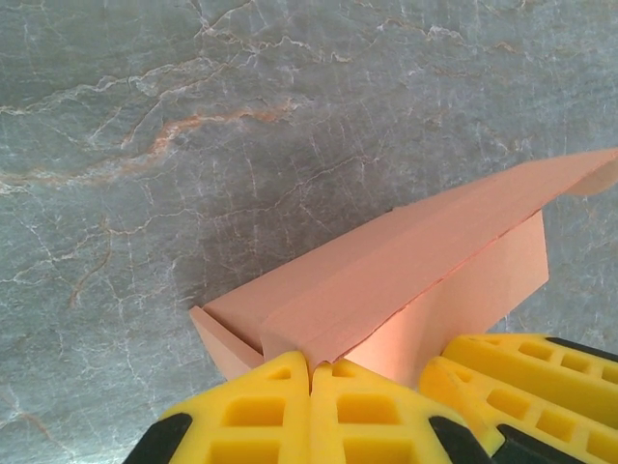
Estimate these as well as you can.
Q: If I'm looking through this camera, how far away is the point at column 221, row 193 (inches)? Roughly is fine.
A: I'd say 8 in.
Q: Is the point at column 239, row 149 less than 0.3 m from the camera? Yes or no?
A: yes
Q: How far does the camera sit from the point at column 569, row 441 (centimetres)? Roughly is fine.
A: Roughly 10 cm from the viewpoint.
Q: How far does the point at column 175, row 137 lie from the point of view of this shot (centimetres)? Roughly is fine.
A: I'd say 20 cm.
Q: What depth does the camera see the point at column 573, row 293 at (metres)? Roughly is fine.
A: 0.40 m from the camera.
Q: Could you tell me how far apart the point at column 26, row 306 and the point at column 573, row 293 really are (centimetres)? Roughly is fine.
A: Estimated: 47 cm.
